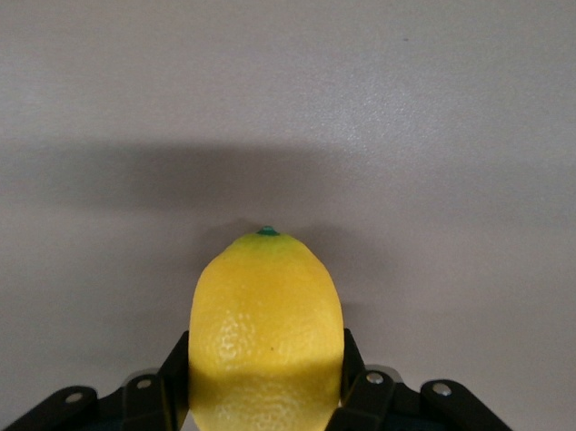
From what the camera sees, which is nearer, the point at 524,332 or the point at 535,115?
the point at 535,115

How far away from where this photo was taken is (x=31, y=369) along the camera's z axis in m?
0.168

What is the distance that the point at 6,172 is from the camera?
14.9cm

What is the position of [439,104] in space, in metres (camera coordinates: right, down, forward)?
(0.064, -0.047, 0.148)

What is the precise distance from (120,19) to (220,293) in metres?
0.114

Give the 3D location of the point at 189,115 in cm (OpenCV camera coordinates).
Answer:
(-4.1, -4.1, 14.6)

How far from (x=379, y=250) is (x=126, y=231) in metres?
0.114

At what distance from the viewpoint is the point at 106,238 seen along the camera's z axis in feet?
0.510

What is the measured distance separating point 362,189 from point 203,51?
0.087m

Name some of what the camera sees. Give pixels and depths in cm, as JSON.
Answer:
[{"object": "fruit", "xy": [267, 335], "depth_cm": 11.8}]

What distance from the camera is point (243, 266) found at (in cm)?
13.3

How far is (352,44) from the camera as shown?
14.2 cm

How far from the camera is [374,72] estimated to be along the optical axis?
14.4 cm

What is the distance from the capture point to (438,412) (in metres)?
0.095

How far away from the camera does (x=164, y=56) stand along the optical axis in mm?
141

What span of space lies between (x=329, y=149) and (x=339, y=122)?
12 mm
